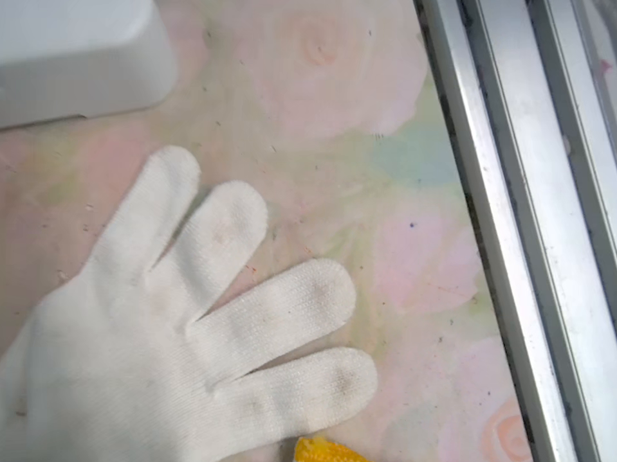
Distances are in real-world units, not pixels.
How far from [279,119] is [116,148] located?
7.4cm

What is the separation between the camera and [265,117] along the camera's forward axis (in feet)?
0.653

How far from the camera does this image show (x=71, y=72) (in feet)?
0.525

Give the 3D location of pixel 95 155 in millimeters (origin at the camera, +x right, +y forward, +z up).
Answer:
(-96, 188, 31)

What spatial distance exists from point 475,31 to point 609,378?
0.155 metres

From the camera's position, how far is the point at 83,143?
188 mm

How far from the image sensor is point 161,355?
17.0cm

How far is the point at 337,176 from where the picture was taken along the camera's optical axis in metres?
0.198

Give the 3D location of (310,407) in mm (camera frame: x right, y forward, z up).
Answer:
(0, 175, -70)

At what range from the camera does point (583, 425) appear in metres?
0.193

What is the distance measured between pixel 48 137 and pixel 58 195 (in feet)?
0.082

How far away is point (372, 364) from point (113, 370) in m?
0.108

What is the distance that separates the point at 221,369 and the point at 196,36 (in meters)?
0.140

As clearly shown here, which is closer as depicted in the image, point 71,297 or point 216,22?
point 71,297

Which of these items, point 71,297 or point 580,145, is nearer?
point 71,297

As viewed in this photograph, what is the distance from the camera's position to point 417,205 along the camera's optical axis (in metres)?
0.200

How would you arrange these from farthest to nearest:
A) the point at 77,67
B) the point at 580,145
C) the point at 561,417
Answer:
1. the point at 580,145
2. the point at 561,417
3. the point at 77,67

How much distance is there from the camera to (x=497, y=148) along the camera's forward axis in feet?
0.689

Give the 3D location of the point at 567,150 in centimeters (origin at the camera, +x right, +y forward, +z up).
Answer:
(11.4, 21.5, 3.2)

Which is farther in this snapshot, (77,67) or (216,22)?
(216,22)

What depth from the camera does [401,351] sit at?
189 mm

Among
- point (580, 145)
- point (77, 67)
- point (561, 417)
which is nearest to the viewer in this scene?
point (77, 67)

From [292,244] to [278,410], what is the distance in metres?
0.066
